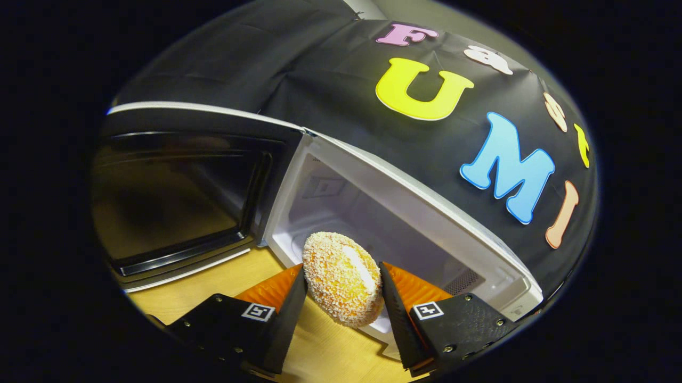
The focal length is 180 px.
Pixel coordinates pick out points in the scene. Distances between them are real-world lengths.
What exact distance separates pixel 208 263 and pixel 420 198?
0.270 meters

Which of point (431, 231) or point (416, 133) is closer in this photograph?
point (431, 231)

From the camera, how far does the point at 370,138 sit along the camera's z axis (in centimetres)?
54.8

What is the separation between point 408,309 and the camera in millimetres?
67

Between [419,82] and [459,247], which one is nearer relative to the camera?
[459,247]

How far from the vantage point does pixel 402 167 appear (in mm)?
510

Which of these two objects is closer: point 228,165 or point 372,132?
point 228,165

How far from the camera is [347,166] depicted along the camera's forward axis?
6.87 inches

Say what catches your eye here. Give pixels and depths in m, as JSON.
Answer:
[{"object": "round crumb-coated bun", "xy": [343, 276], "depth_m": 0.111}, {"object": "white microwave", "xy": [426, 202], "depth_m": 0.130}]

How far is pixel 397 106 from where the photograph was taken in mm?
477

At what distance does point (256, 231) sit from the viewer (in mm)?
242

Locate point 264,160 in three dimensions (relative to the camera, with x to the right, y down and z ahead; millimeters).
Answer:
(-86, -43, 172)

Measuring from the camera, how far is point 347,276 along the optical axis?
0.111m

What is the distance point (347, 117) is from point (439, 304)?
25.71 inches

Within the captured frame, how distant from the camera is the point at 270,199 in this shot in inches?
8.88

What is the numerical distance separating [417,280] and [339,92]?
723 mm

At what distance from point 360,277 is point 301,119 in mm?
711

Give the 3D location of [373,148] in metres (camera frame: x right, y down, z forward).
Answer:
(0.108, -0.180, 0.548)
